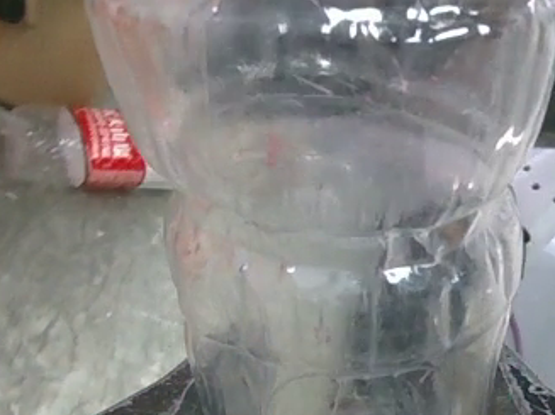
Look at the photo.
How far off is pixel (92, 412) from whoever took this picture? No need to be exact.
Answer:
0.47 m
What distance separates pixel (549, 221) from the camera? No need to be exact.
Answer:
0.51 m
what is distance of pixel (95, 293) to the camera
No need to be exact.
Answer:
0.54 m
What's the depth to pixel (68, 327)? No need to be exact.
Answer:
0.51 m
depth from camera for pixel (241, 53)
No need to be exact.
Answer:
0.10 m
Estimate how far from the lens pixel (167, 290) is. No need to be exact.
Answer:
0.56 m
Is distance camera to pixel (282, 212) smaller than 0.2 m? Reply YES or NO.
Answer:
YES
